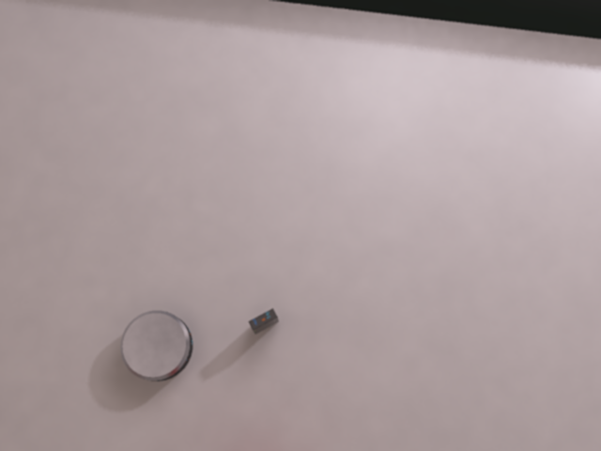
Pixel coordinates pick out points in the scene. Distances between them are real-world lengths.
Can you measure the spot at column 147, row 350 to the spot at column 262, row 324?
14.4 centimeters.

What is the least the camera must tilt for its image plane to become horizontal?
15 degrees.

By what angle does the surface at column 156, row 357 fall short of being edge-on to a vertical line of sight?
90 degrees.

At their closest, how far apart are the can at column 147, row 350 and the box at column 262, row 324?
7.5 centimeters.

